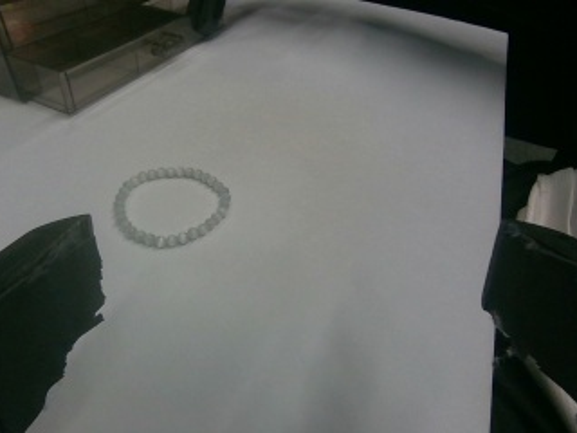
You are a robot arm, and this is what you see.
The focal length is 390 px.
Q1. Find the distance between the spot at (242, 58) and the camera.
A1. 14.7 in

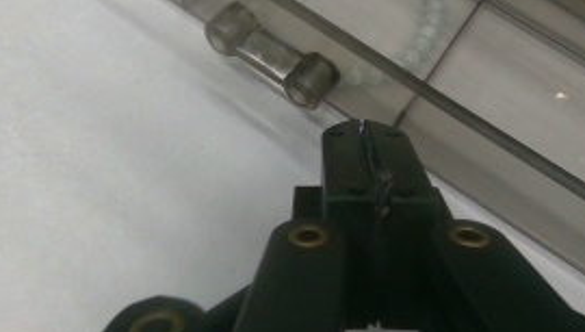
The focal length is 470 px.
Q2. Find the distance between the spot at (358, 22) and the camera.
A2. 5.7 in

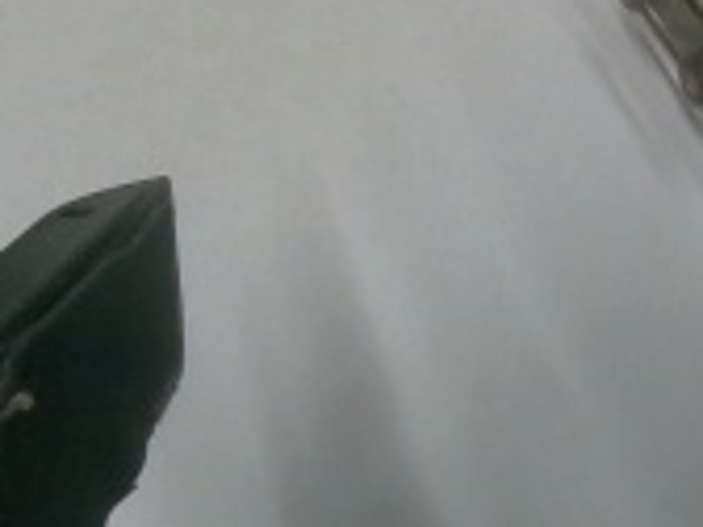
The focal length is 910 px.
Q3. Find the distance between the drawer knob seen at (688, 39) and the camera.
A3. 6.5 in

